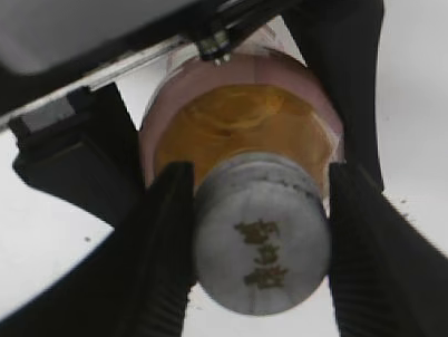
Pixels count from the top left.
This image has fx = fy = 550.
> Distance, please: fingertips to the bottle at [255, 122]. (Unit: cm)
2.1 cm
